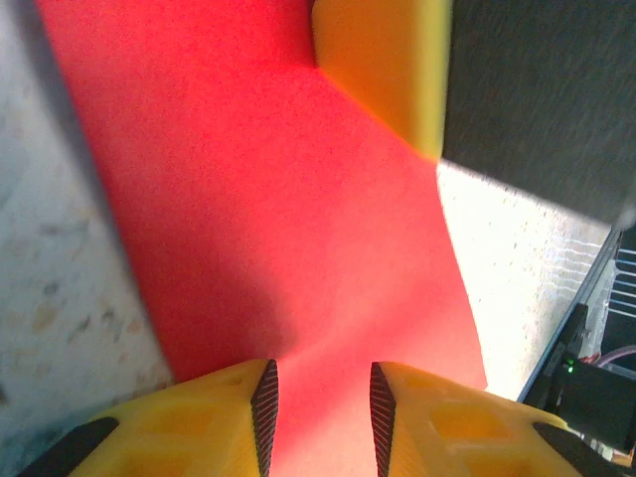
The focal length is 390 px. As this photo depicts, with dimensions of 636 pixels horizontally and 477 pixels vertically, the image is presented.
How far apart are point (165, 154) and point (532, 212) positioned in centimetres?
22.6

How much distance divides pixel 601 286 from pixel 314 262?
1.852 ft

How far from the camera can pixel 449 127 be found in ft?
0.212

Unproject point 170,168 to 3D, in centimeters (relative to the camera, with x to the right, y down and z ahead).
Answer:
(-2.5, -1.2, 6.6)

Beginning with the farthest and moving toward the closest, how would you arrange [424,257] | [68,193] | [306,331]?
1. [424,257]
2. [306,331]
3. [68,193]

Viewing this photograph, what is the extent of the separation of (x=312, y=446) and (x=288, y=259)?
0.200 ft

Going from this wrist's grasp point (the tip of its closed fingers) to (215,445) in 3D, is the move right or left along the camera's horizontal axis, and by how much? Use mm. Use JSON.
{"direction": "left", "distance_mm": 16}

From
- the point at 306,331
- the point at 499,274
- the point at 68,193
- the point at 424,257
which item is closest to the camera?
the point at 68,193

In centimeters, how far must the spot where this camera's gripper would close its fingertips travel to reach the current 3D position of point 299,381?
1.3

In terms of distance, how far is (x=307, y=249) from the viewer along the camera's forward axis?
9.6 centimetres

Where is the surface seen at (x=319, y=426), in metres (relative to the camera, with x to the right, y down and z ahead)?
(0.000, 0.056, 0.114)

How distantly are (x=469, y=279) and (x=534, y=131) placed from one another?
0.429 ft

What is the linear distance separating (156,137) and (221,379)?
0.047 metres

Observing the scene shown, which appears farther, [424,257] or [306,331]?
[424,257]

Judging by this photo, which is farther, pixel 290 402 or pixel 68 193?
pixel 290 402

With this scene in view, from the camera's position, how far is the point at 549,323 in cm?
33.3

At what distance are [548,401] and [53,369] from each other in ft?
1.310

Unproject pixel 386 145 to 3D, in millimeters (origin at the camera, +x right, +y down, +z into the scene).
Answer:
(20, -26, 111)

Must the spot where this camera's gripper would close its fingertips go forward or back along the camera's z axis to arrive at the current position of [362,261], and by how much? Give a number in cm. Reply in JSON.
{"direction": "forward", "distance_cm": 2.0}

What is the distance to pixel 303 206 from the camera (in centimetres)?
9.0

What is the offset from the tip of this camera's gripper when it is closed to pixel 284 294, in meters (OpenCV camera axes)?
(-0.009, -0.021, 0.000)

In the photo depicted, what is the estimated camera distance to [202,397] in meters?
0.070

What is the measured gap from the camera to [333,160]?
94 millimetres

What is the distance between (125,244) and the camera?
0.216ft

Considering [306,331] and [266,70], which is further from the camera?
[306,331]

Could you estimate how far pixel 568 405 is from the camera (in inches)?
13.32

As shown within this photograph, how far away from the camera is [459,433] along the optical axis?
6.9 centimetres
